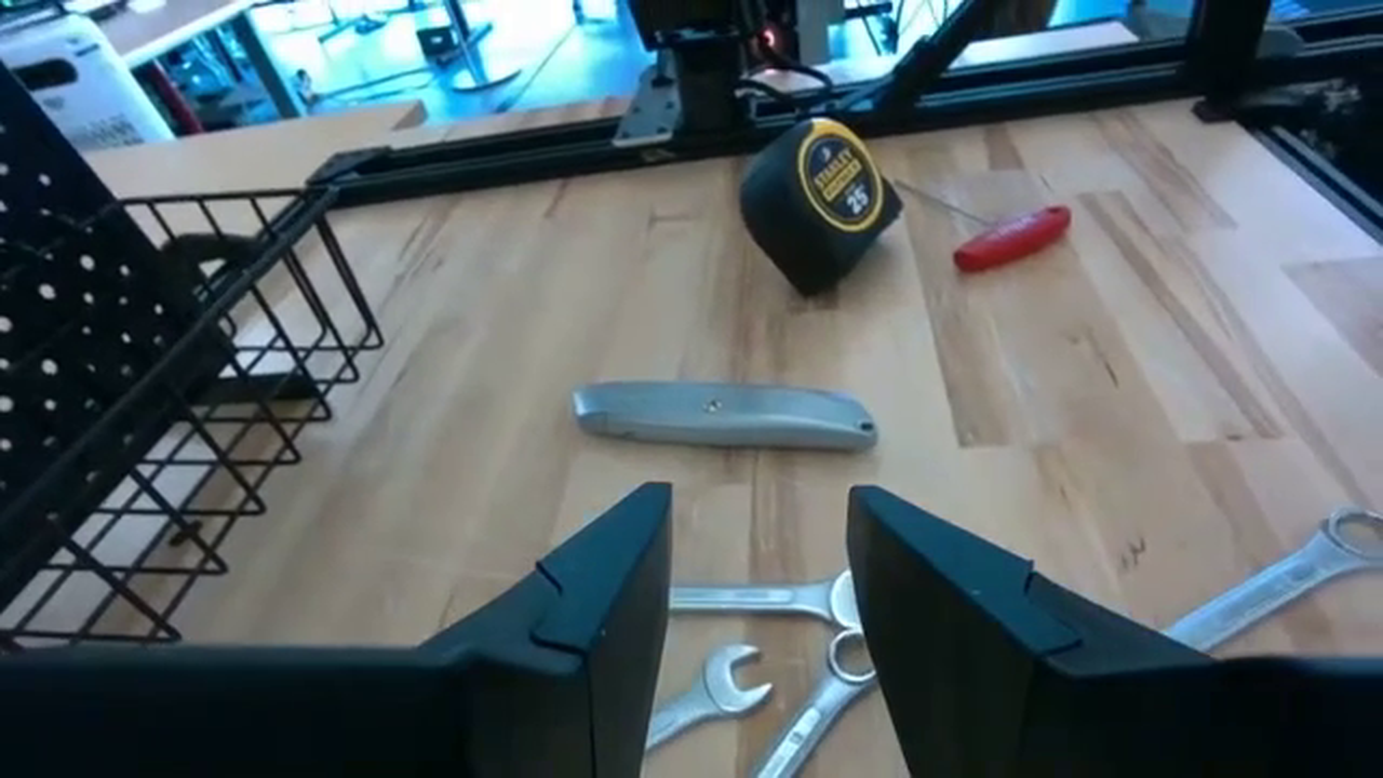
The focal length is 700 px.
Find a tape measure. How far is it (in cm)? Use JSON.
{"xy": [822, 199], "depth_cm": 37.5}
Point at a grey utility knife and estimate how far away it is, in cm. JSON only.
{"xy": [724, 416], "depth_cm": 32.6}
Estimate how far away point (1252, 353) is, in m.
0.32
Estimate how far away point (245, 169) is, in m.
0.81
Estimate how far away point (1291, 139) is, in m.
0.45
